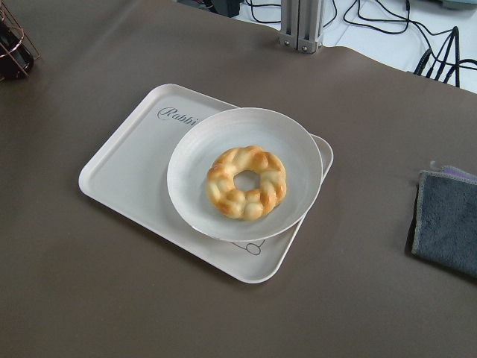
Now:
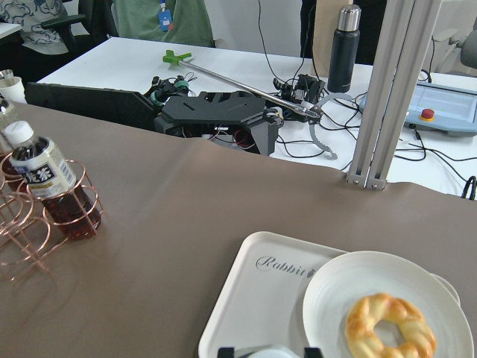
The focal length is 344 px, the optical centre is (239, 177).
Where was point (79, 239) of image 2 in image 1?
[13, 79]
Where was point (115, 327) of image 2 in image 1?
[25, 152]
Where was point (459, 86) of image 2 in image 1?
out of view
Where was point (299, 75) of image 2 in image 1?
out of view
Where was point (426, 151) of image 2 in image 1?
[409, 23]
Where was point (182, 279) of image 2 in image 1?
[90, 120]
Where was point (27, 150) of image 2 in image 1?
out of view
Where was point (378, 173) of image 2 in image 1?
[307, 33]
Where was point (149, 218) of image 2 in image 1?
[78, 66]
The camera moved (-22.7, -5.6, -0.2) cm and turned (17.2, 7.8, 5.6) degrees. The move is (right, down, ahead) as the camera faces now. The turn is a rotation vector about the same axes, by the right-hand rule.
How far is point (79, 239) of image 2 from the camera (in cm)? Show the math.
Match in image 1: (13, 79)
Lens distortion: small
Without the rotation = (13, 79) rotated by (-17.2, -7.8, -5.6) degrees = (-57, 206)
Shift in x = -57 - 79 = -136 px
Pixels from centre = -57 - 239 = -296 px
Depth = (focal length * move right - pixels from centre * move ahead) / shift = (344 * (-22.7) - (-296) * (-0.2)) / (-136) = (-7808.8 - 59.2) / (-136) = -7868 / (-136) = 57.9 cm
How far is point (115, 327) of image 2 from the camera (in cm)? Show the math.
Match in image 1: (25, 152)
Lens distortion: small
Without the rotation = (25, 152) rotated by (-17.2, -7.8, -5.6) degrees = (-52, 287)
Shift in x = -52 - 115 = -167 px
Pixels from centre = -52 - 239 = -291 px
Depth = (focal length * move right - pixels from centre * move ahead) / shift = (344 * (-22.7) - (-291) * (-0.2)) / (-167) = (-7808.8 - 58.2) / (-167) = -7867 / (-167) = 47.1 cm
